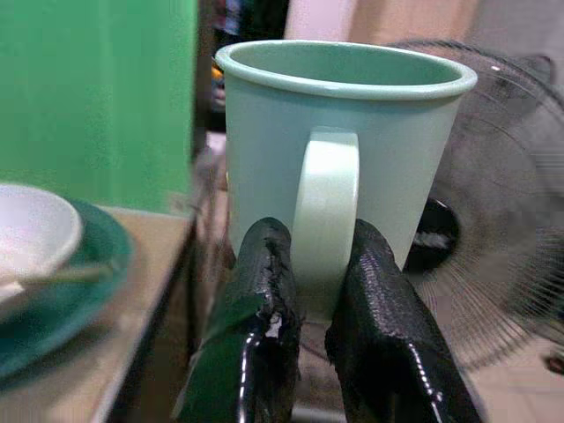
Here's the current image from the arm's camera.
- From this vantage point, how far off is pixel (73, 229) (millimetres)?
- Approximately 254mm
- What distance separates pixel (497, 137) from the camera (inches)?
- Approximately 16.2in
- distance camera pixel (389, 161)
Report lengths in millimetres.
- Approximately 95mm
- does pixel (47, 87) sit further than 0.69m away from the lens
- Nope
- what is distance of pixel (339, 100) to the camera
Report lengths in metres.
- Approximately 0.085m
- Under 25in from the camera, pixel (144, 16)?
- Yep
